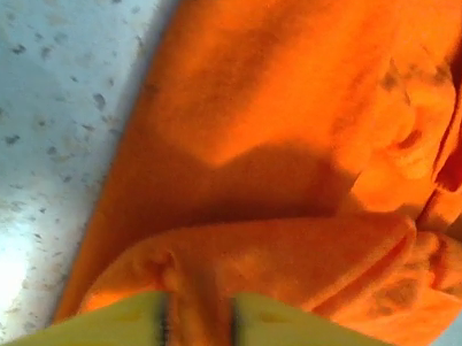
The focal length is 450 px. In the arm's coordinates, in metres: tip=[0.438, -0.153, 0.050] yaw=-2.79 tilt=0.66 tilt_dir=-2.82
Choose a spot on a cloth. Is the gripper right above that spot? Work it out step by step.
Cloth: pixel (348, 87)
Where the gripper would land: (157, 272)
Offset right in the picture ≈ 0.070 m
Offset up in the picture ≈ 0.029 m
Picture right, in the arm's axes = (cos(yaw), sin(yaw)) = (cos(-2.79), sin(-2.79)) = (-0.939, -0.344)
Picture up, in the arm's axes = (-sin(yaw), cos(yaw)) = (0.344, -0.939)
Move = offset right * picture right + offset up * picture up = 0.070 * (-0.939, -0.344) + 0.029 * (0.344, -0.939) = (-0.056, -0.051) m
Goal = tip + move = (0.438, -0.153) + (-0.056, -0.051) = (0.382, -0.204) m
Distance to move = sqrt((-0.056)^2 + (-0.051)^2) = 0.076 m
Lined up (within 0.02 m)? 0.076 >= 0.02, so no
